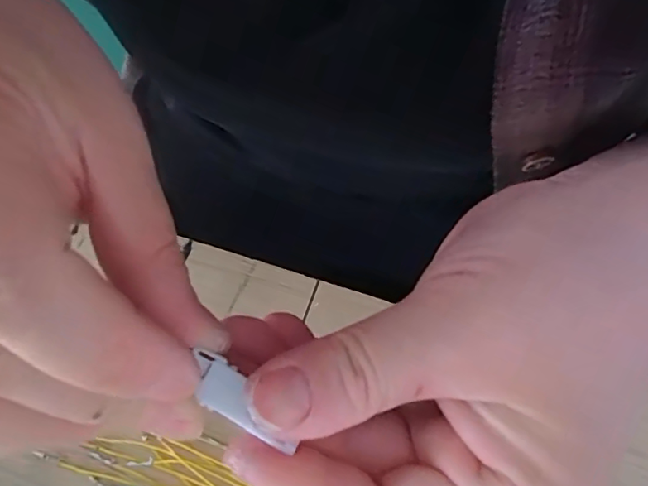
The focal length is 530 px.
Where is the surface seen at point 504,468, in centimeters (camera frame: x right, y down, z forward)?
(3.8, 4.7, 10.6)

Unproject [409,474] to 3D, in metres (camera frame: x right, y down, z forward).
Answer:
(0.019, 0.052, 0.111)

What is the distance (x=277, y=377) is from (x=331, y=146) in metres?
0.15

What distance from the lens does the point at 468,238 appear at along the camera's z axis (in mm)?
123

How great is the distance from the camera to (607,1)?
6.01 inches

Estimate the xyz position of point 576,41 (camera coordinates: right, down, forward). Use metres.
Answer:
(0.072, -0.056, 0.161)

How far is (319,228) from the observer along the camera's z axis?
0.34 meters

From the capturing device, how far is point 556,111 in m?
0.18

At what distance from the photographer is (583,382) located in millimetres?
104

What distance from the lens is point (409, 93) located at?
0.19 m

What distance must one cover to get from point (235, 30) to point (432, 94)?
0.230 ft

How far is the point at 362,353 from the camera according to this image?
0.11 m

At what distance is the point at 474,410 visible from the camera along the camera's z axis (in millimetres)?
112

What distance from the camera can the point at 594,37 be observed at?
159 millimetres
